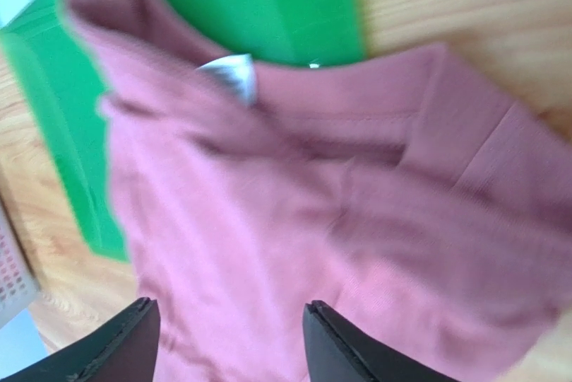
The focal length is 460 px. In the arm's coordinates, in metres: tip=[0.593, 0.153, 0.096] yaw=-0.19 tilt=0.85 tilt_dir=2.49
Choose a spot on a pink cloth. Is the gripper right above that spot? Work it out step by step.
Pink cloth: at (381, 194)
Where the gripper would land: (337, 234)
Gap right in the picture ≈ 0.015 m
Gap up in the picture ≈ 0.021 m
Picture right, in the arm's axes = (cos(yaw), sin(yaw)) = (cos(-0.19), sin(-0.19)) = (0.982, -0.189)
Picture up, in the arm's axes = (-sin(yaw), cos(yaw)) = (0.189, 0.982)
Move = gap right × picture right + gap up × picture up = 0.015 × (0.982, -0.189) + 0.021 × (0.189, 0.982) = (0.019, 0.018) m
Target = tip + move = (0.593, 0.153) + (0.019, 0.018) = (0.612, 0.171) m
Length of the move = √(0.019² + 0.018²) = 0.026 m
Lined up (within 0.02 m)? 0.026 ≥ 0.02, so no
